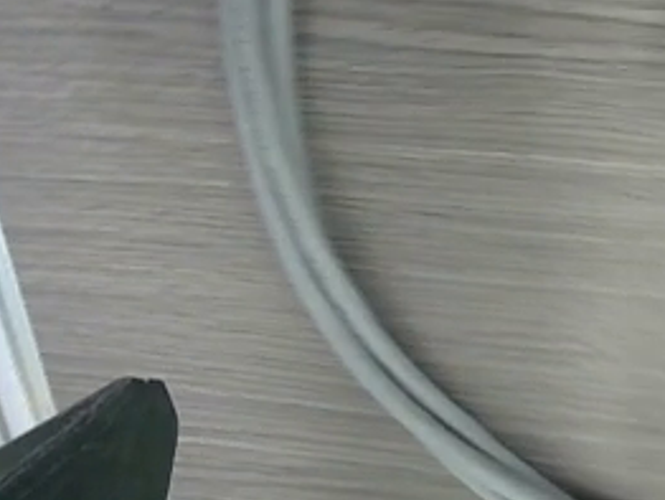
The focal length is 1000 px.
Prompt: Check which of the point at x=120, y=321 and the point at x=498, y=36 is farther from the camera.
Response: point at x=120, y=321

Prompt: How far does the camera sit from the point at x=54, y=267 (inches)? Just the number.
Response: 10.7

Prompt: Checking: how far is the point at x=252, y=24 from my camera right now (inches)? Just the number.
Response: 8.6

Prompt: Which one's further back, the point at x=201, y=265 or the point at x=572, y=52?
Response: point at x=201, y=265

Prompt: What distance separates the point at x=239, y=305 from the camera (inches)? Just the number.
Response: 10.2

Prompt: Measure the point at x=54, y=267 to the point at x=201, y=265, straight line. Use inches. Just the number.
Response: 1.7

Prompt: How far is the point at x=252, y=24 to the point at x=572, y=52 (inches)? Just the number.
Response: 2.7

